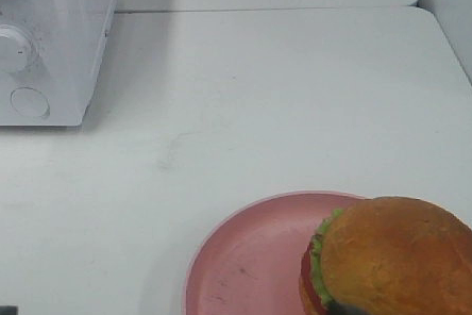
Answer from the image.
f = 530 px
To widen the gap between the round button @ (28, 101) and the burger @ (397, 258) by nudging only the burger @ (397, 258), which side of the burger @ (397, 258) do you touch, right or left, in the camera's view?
Left

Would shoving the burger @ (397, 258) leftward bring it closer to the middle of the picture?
Yes

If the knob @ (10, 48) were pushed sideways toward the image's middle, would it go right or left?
Right

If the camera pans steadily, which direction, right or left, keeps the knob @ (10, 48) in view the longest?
Left

